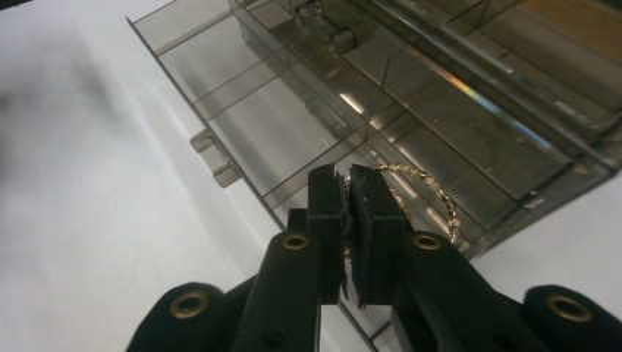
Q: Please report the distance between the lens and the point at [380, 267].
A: 7.8 cm
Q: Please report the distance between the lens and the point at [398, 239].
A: 7.6 cm
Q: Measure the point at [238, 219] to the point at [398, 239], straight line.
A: 13.6 cm
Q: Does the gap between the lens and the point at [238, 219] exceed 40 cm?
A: no
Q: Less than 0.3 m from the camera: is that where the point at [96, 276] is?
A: yes
